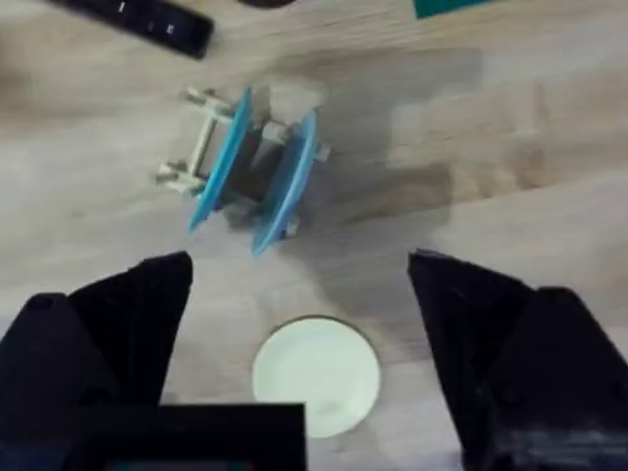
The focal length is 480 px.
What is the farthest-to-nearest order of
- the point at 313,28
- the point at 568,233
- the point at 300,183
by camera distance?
1. the point at 568,233
2. the point at 313,28
3. the point at 300,183

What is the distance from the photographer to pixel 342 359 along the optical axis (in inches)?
17.08

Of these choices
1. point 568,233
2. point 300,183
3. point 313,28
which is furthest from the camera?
point 568,233

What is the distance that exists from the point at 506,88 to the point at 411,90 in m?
0.08

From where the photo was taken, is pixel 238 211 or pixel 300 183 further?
pixel 238 211

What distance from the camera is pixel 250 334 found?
0.43 metres

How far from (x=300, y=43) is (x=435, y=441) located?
379 mm

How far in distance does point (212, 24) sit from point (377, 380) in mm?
337

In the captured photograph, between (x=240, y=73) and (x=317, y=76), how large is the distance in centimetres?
6.5

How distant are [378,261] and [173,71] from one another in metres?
0.24

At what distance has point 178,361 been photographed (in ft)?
1.44

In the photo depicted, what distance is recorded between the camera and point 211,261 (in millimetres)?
422

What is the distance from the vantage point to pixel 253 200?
40.3cm

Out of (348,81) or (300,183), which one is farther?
(348,81)

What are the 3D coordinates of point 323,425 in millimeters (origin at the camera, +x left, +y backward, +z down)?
(-9, -445, 176)

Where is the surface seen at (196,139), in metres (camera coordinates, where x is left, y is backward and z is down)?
(0.100, -0.404, -0.082)

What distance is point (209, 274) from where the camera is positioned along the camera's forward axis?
42.4 cm

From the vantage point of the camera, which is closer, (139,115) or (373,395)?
(139,115)

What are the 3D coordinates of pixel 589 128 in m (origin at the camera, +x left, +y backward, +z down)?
(-0.231, -0.410, -0.090)

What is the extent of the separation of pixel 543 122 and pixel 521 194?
0.205ft

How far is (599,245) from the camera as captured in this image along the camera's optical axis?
0.43 metres

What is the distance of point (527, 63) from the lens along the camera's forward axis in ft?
1.31

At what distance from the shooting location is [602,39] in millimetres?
398
